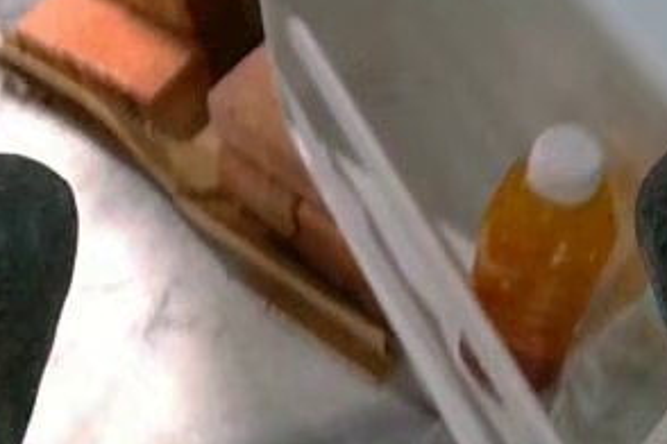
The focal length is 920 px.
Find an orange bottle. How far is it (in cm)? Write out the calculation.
Pixel: (543, 248)
Endpoints: (482, 225), (597, 274)
Span in pixels = √((597 - 482)² + (274 - 225)²) = 125 px
True span ≈ 5.4 cm
Depth = focal length · true span / span in pixels = 920 · 5.4 / 125 = 39.7 cm
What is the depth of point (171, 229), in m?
0.928
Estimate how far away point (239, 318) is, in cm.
86.7
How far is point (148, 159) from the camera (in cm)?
88.5
